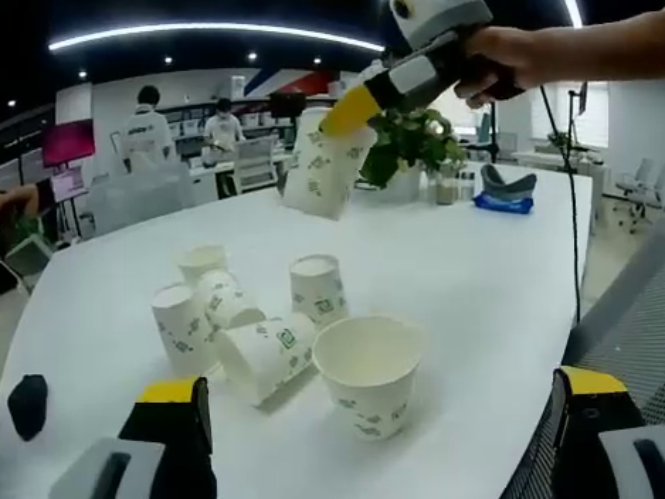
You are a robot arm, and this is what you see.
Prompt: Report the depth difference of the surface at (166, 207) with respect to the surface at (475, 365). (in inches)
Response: 30.9

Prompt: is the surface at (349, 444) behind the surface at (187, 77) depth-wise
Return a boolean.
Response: False

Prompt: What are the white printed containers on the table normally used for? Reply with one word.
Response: Drinking

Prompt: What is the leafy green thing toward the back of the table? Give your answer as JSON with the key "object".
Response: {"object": "plant"}

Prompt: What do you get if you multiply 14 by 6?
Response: It makes 84

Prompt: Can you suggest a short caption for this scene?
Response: Handheld gripper tidying up in an office

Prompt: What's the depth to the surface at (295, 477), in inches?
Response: 6.9

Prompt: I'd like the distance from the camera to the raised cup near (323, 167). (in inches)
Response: 9.0

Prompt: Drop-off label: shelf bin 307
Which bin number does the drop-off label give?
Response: The label gives shelf bin 307.

